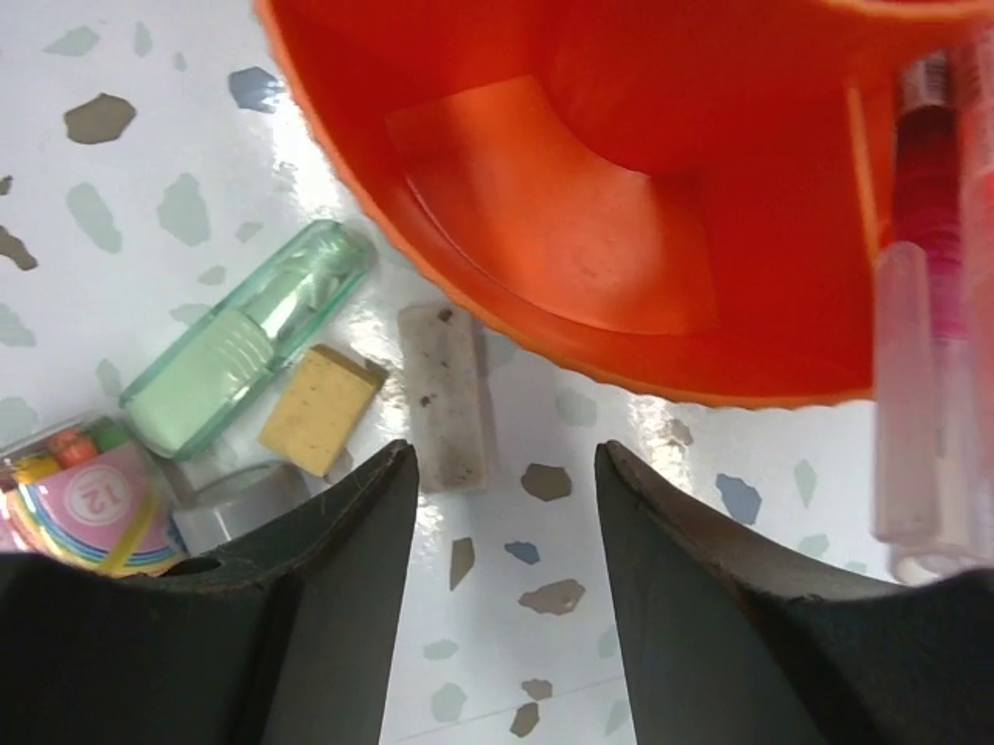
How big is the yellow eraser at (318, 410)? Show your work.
Physical span ≈ 3.3 cm
Edge pixels: (289, 459), (349, 359)
Span in the image = sqrt((349 - 289)^2 + (459 - 359)^2) = 117 px
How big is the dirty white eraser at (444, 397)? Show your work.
Physical span ≈ 5.4 cm
Edge pixels: (434, 304), (454, 489)
Span in the image = sqrt((454 - 434)^2 + (489 - 304)^2) = 186 px
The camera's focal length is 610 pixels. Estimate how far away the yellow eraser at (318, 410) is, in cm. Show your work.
Depth = focal length * physical span / span in the image = 610 * 3.3 / 117 = 17.2 cm
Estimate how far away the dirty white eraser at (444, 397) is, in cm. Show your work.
Depth = focal length * physical span / span in the image = 610 * 5.4 / 186 = 17.7 cm
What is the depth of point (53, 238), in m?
0.176
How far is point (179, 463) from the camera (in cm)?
18.8
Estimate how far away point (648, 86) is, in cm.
10.6
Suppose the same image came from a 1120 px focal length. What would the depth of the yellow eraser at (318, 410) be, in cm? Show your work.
Depth = focal length * physical span / span in the image = 1120 * 3.3 / 117 = 31.6 cm
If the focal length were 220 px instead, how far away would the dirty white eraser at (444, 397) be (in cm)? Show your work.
Depth = focal length * physical span / span in the image = 220 * 5.4 / 186 = 6.4 cm
